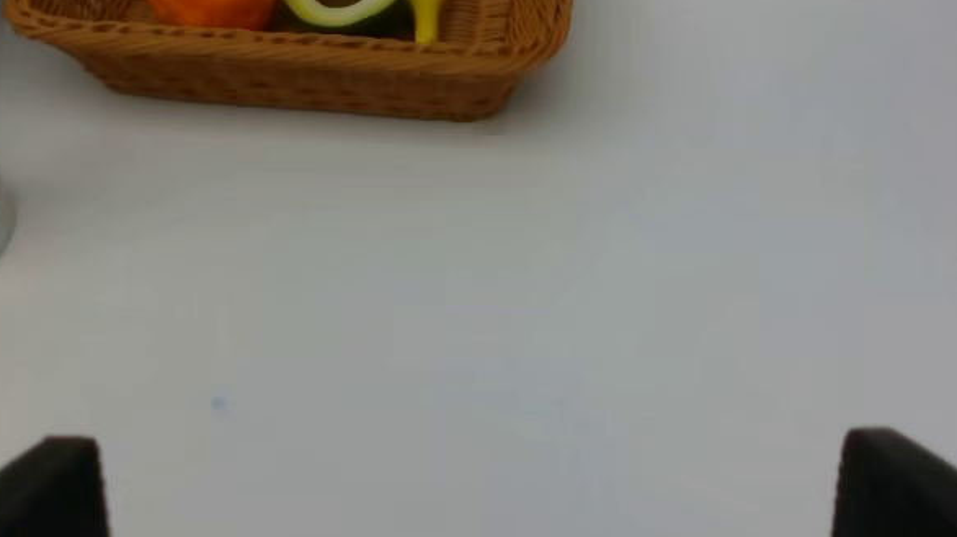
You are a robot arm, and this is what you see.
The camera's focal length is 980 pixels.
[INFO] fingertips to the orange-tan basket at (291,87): 44.2 centimetres
